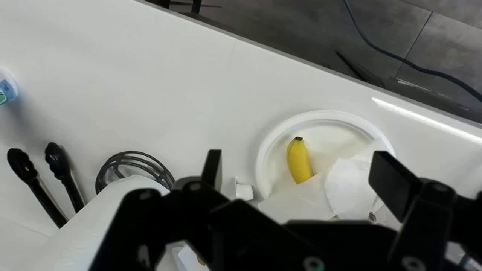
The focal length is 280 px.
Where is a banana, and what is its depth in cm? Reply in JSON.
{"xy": [296, 153], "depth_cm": 44.2}
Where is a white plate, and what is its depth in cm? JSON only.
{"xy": [337, 134], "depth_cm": 44.1}
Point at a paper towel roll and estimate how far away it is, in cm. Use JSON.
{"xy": [67, 253], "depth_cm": 36.4}
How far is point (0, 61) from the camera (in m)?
0.51
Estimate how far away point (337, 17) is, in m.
1.14
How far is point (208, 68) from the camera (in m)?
0.44
